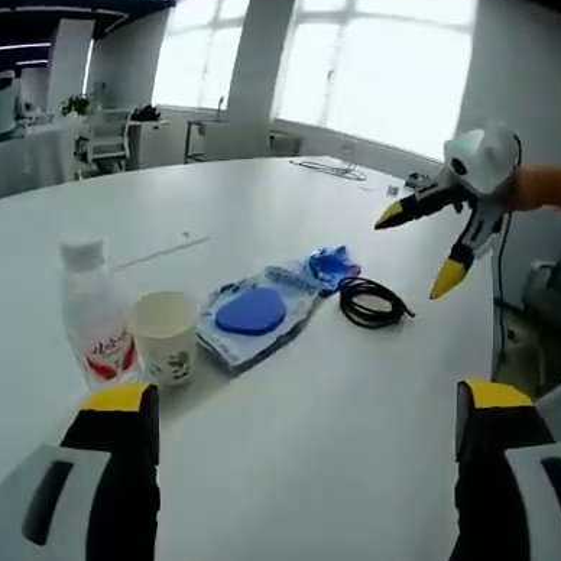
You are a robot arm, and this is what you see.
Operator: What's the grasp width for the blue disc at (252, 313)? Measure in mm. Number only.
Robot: 88
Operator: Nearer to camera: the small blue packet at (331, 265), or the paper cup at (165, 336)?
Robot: paper cup
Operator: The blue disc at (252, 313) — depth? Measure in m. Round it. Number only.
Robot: 0.40
